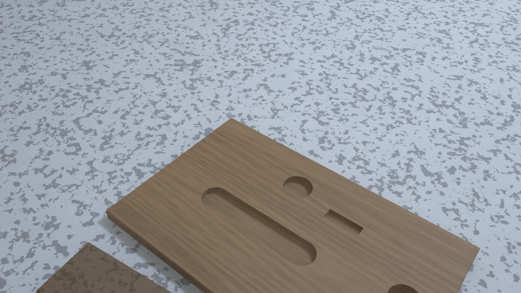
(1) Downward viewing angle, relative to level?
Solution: 42°
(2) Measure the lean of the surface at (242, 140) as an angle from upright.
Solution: 90°
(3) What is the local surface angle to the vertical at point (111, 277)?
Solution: 90°
